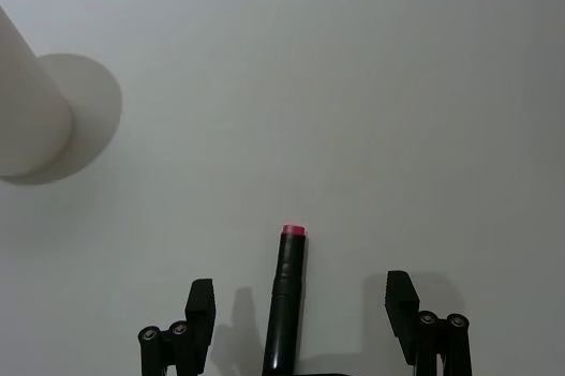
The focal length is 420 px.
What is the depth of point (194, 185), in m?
0.249
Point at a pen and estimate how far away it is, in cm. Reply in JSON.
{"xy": [283, 298], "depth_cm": 21.1}
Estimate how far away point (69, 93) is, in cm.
27.2
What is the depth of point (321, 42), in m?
0.287
